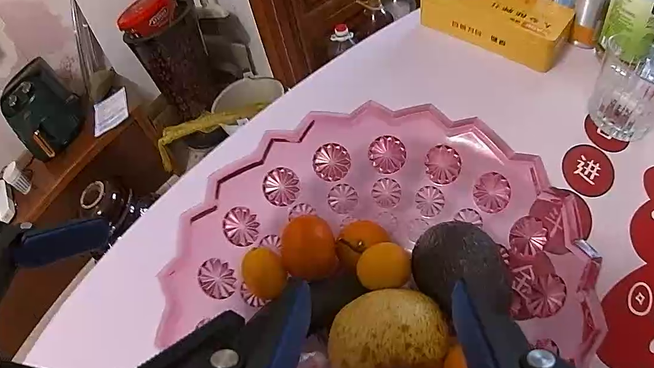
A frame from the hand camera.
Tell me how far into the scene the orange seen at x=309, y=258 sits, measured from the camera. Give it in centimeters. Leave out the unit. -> 24.2
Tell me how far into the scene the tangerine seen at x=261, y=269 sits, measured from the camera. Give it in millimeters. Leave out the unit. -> 235
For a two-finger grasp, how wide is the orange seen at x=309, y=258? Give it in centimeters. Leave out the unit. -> 3.7
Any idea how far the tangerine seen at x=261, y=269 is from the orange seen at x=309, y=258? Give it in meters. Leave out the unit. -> 0.033
